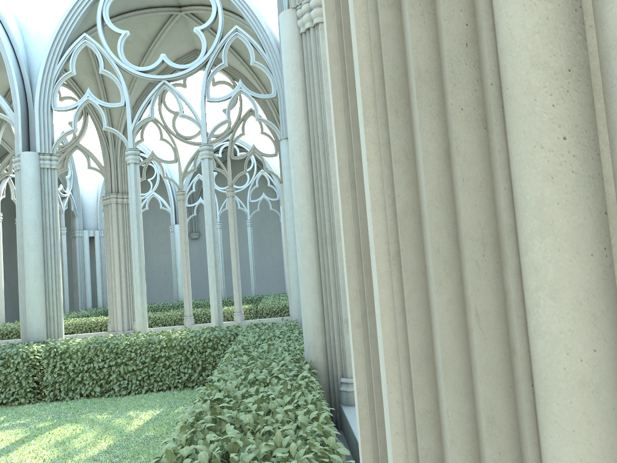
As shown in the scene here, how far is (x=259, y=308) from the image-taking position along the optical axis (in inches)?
555

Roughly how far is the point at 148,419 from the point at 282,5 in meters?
6.78

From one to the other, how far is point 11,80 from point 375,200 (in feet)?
33.3

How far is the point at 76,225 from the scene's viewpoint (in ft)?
69.9

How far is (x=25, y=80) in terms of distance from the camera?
9.40 metres

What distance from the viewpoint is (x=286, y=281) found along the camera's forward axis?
18452 mm

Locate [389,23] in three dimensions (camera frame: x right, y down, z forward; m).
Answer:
(0.14, -0.35, 0.91)

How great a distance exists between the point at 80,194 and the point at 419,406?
2273 cm

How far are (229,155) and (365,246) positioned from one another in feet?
43.2

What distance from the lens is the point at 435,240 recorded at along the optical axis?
0.84 meters

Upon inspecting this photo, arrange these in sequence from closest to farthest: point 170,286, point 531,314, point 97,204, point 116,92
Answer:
1. point 531,314
2. point 116,92
3. point 97,204
4. point 170,286

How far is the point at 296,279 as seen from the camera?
9219mm

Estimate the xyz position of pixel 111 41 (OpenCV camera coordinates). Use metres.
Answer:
(-4.63, -4.47, 12.57)

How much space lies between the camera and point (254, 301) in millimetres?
21106

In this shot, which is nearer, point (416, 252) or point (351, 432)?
point (416, 252)

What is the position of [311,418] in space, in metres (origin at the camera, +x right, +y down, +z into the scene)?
(0.01, 1.01, 2.91)

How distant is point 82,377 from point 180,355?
155 centimetres

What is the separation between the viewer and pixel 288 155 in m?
9.38

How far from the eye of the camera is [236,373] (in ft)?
15.3

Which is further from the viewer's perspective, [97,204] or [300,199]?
[97,204]

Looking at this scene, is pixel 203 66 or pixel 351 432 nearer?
pixel 351 432

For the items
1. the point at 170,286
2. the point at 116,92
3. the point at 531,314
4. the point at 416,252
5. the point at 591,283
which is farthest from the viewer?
the point at 170,286

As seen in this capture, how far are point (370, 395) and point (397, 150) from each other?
0.65 metres
